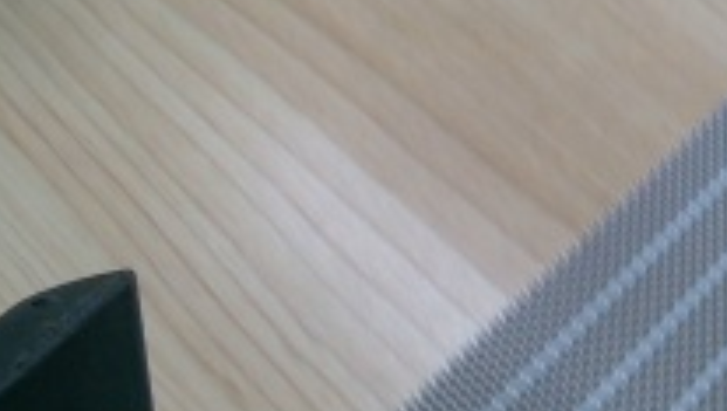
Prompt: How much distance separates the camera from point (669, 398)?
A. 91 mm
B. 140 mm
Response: B. 140 mm

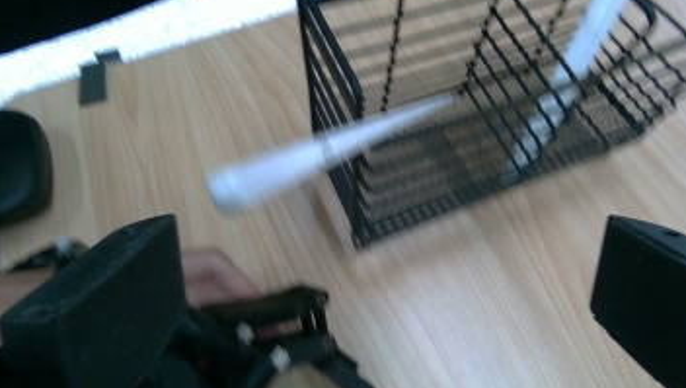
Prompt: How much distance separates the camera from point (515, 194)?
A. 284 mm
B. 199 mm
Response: A. 284 mm

